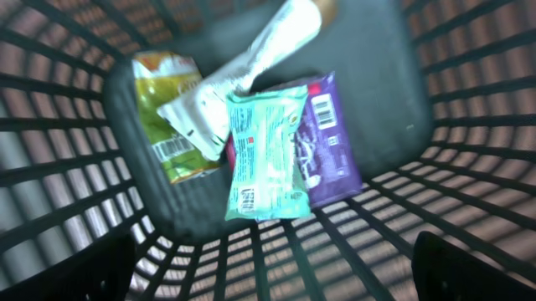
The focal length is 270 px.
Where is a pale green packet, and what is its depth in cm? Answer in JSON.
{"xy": [269, 196], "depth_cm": 25.8}
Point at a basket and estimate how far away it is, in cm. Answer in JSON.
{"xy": [430, 58], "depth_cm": 29.6}
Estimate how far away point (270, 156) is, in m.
0.26
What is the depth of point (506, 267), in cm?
15.3
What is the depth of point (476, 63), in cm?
25.0
